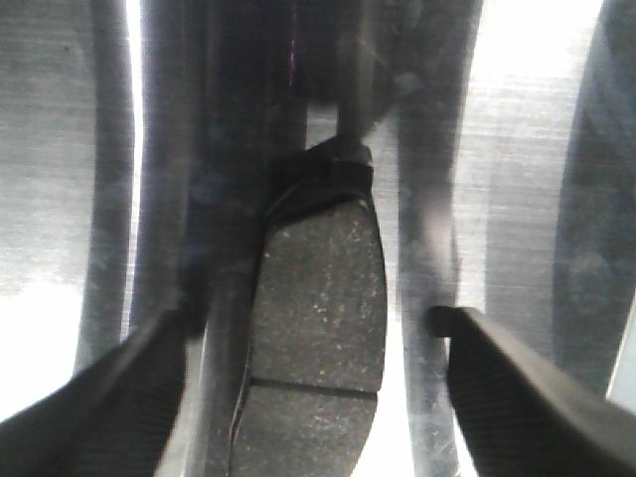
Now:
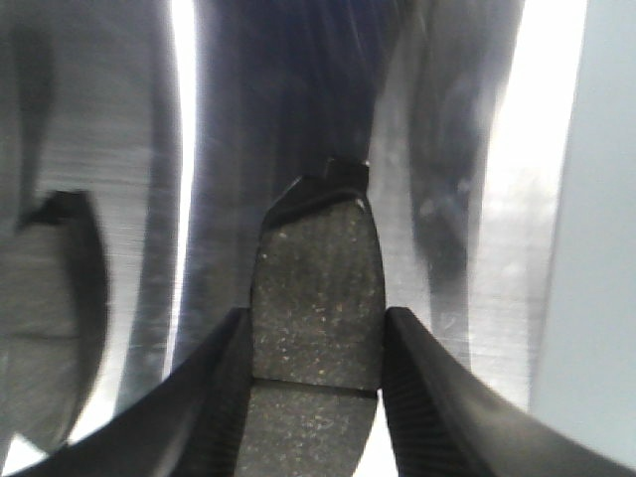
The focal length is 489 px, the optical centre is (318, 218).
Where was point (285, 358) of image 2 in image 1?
moved
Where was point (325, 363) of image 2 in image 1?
moved
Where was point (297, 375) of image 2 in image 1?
moved
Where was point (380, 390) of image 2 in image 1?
on the gripper
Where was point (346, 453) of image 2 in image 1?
moved
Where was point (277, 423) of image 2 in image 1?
moved
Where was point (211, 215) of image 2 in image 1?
[99, 177]
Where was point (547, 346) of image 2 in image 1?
[621, 362]
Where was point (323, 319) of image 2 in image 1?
moved
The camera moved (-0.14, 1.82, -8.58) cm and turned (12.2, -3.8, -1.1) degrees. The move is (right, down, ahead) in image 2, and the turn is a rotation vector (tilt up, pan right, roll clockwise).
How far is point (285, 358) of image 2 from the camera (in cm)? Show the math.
Same point in image 1: it moved, so can't triangulate
Estimated depth ~ 11.4 cm
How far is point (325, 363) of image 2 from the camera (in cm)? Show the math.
Same point in image 1: it moved, so can't triangulate
Estimated depth ~ 11.5 cm
